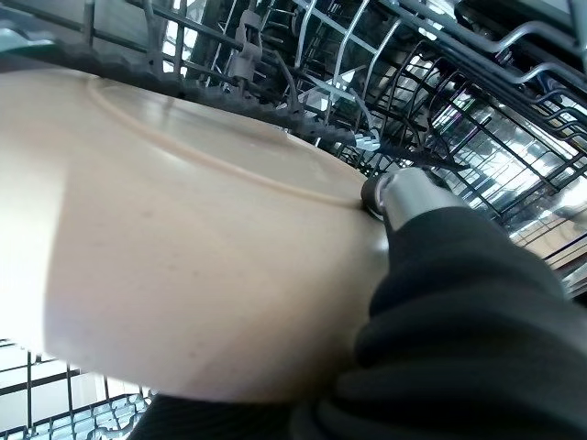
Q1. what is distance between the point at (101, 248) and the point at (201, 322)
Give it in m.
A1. roughly 0.027 metres

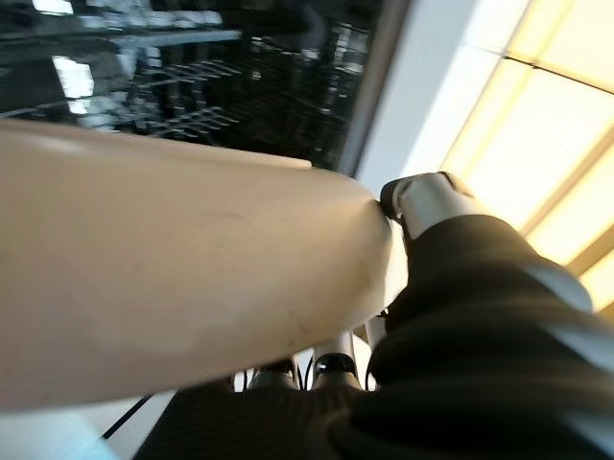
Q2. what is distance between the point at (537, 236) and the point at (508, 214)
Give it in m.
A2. roughly 0.099 metres

